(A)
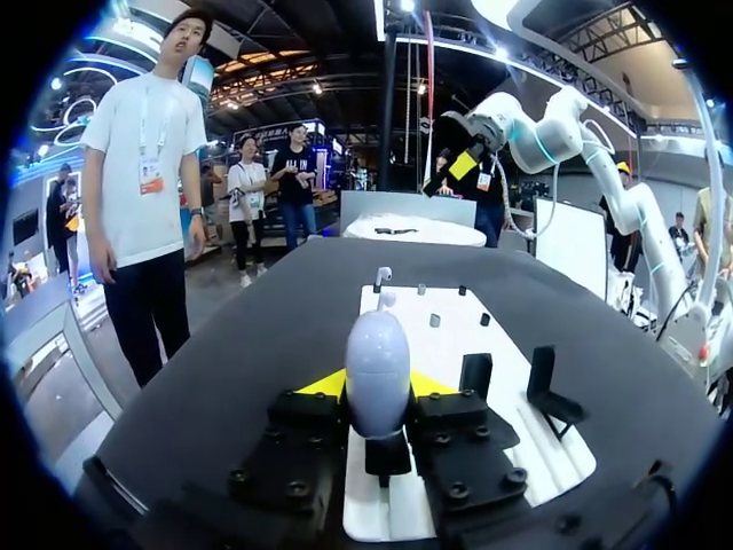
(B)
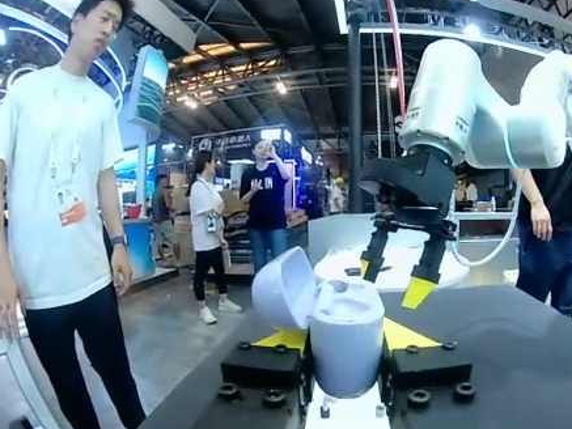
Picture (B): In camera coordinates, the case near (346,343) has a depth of 3.0 inches.
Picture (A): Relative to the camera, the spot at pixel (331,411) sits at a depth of 2.8 inches.
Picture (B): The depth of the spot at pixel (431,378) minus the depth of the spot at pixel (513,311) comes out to -13.3 inches.
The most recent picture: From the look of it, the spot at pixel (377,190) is 11.7 inches from the camera.
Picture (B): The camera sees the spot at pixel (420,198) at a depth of 10.8 inches.
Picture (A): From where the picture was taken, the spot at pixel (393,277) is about 15.7 inches away.
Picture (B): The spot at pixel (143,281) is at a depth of 114.3 inches.
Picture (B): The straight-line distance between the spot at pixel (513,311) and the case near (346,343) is 22.5 inches.
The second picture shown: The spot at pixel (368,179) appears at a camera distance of 11.2 inches.
